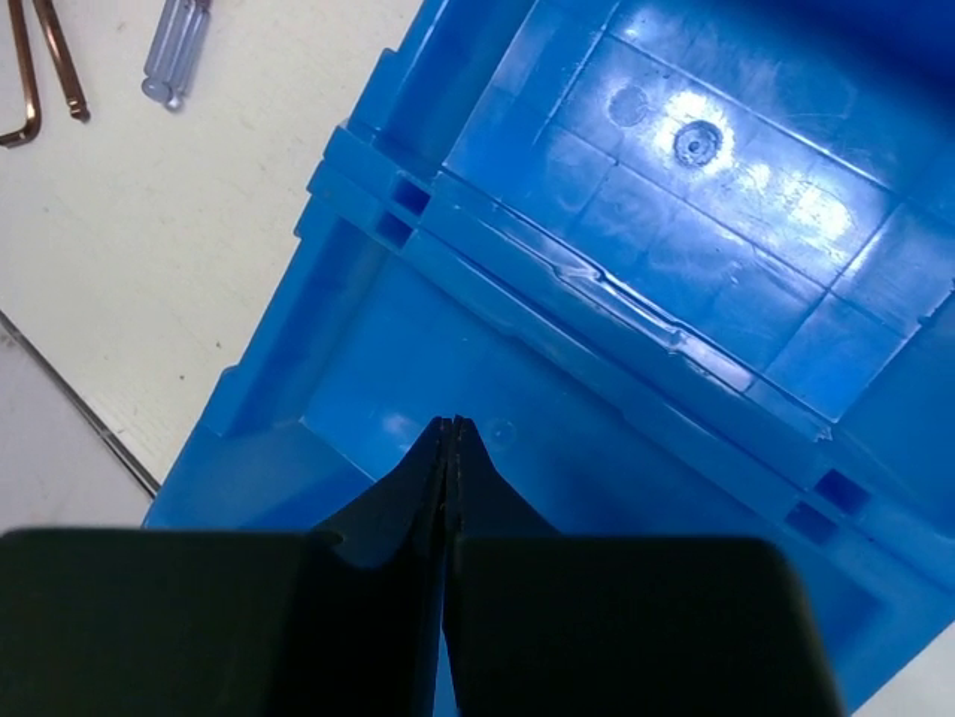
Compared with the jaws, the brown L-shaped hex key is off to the left.
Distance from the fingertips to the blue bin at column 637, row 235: 14.5cm.
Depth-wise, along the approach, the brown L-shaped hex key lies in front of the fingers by 28.4cm.
